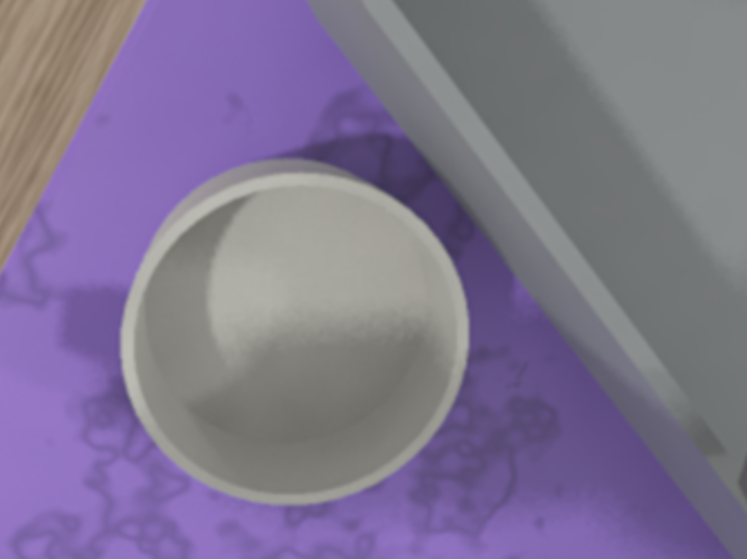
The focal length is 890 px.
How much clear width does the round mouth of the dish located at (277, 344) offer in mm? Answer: ~48 millimetres
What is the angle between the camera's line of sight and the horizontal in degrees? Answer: ~72°
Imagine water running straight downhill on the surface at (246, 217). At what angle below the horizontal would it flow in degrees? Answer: ~0°
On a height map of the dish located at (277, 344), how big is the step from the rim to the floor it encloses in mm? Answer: ~17 millimetres
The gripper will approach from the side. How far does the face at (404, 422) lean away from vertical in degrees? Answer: ~2°
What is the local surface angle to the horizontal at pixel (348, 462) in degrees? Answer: ~88°
